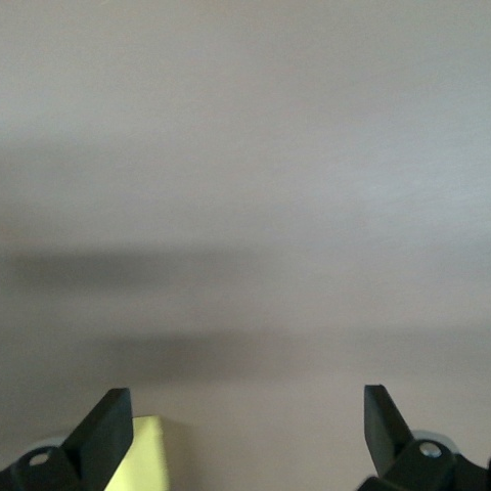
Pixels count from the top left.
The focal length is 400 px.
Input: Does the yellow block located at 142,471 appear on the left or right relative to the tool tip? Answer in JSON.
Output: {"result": "left"}
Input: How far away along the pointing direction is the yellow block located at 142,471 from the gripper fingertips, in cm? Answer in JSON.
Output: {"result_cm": 11}
